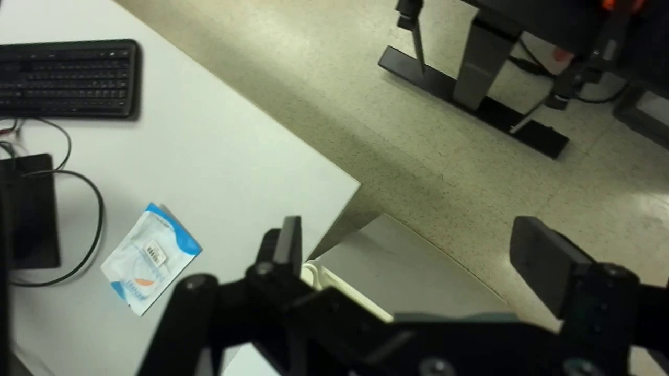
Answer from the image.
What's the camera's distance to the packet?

About 0.72 m.

